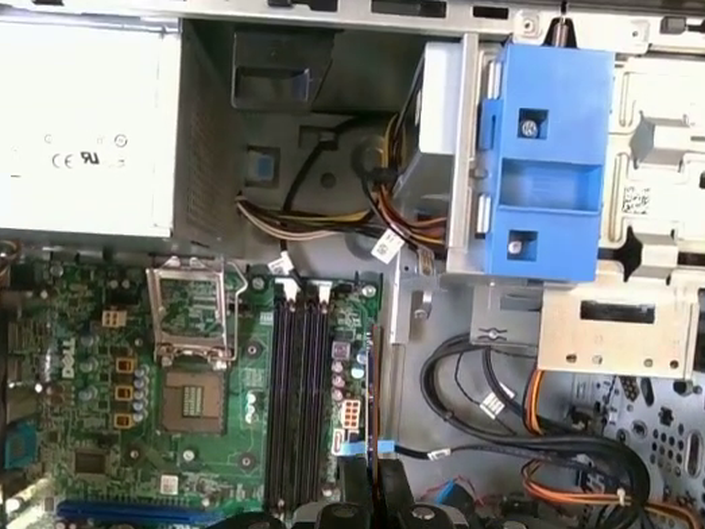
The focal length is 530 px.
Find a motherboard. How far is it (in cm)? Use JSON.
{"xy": [197, 383], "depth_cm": 34.9}
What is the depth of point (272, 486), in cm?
35.0
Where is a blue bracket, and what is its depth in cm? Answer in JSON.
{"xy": [542, 134], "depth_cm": 19.2}
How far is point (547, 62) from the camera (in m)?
0.187
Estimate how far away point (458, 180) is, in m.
0.195
